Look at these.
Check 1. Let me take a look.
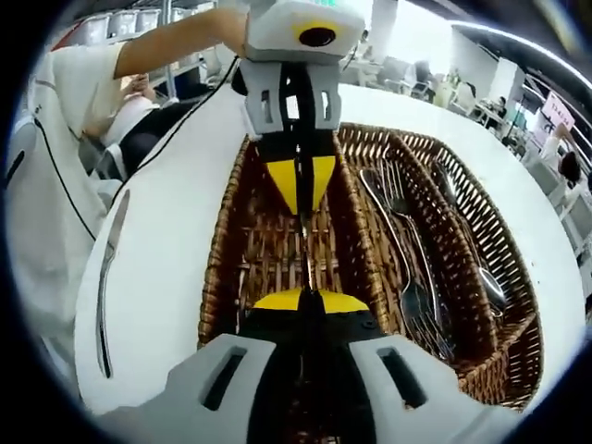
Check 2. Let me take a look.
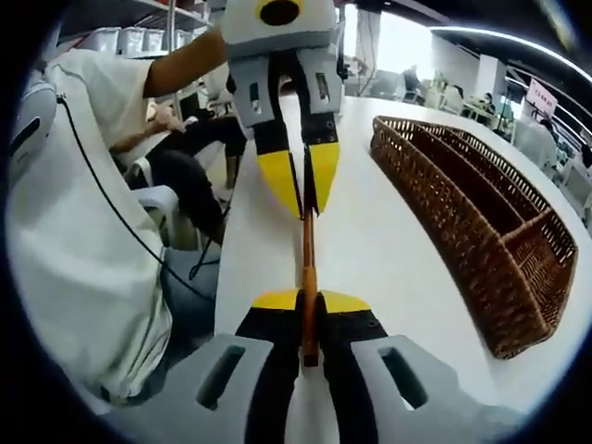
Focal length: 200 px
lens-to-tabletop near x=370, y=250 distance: 5.9in
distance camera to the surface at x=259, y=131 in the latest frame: 4.8in
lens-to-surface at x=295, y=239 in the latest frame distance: 6.2in
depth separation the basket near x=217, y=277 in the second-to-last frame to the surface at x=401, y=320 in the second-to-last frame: 0.9in
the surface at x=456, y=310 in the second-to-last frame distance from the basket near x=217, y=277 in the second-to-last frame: 6.5in
